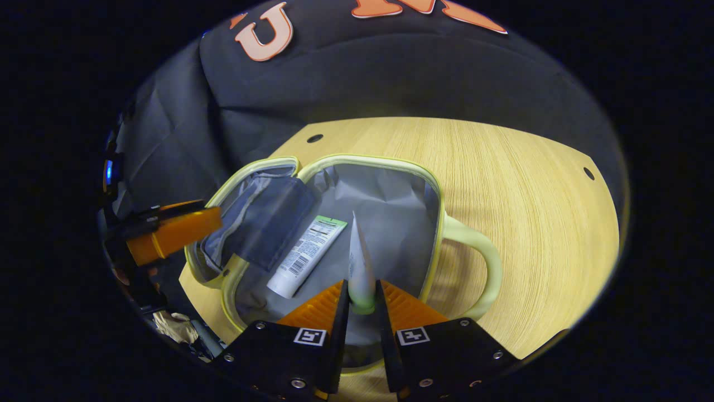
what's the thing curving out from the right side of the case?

a pale yellow-green handle

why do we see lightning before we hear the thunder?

light travels much faster than sound, so the flash reaches us first.

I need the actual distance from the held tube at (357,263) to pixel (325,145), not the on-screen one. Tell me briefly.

That's roughly 43.6cm.

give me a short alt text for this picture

robot gripper holding a tube over an open case

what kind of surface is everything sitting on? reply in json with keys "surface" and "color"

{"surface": "wood-grain table", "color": "light tan"}

